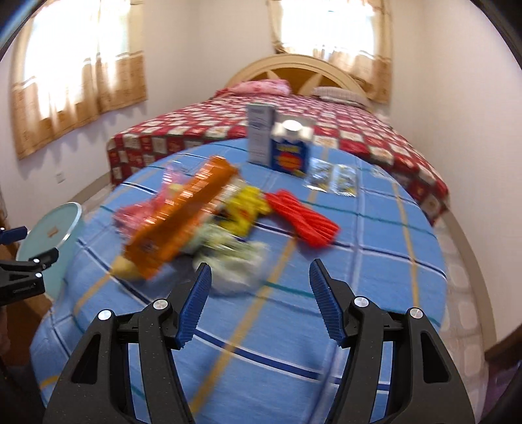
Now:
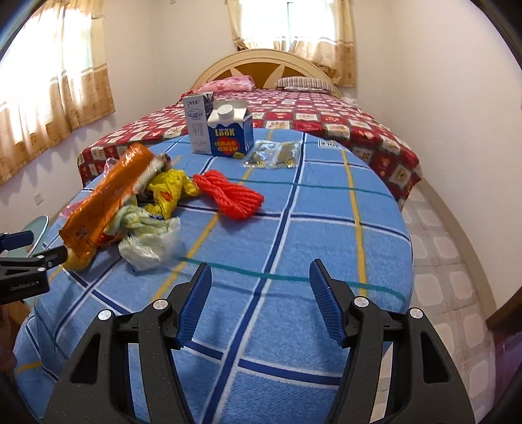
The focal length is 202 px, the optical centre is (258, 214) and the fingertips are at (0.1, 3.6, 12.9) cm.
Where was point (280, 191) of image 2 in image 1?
[346, 220]
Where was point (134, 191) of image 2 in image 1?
[217, 208]
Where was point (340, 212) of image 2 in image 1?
[398, 248]
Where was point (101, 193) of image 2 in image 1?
[179, 207]
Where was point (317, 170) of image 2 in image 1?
[375, 201]
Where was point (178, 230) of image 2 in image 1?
[265, 255]
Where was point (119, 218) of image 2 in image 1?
[197, 235]
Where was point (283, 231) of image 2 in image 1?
[355, 262]
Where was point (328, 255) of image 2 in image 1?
[391, 287]
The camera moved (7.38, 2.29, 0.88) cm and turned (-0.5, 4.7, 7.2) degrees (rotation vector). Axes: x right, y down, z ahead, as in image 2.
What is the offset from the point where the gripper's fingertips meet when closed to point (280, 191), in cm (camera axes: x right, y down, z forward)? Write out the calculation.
In image 1: (346, 220)
Lens distortion: too large to triangulate
Depth ≈ 26.8 cm
Right of the camera = (x - centre x) * depth / focal length = (280 - 258) * 26.8 / 202 = 2.9 cm
Down from the camera = (y - centre y) * depth / focal length = (191 - 214) * 26.8 / 202 = -3.1 cm
From the fingertips = (right, down, depth) - fingertips = (2.9, -3.1, 26.8) - (0.1, 3.6, 12.9) = (2.8, -6.7, 13.9) cm
Between the fingers? no
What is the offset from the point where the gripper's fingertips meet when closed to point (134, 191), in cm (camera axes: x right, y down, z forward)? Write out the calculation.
In image 1: (217, 208)
Lens distortion: too large to triangulate
Depth ≈ 18.9 cm
Right of the camera ≈ -13.5 cm
Down from the camera ≈ -2.5 cm
From the fingertips = (right, down, depth) - fingertips = (-13.5, -2.5, 18.9) - (0.1, 3.6, 12.9) = (-13.6, -6.1, 6.0) cm
Between the fingers? no
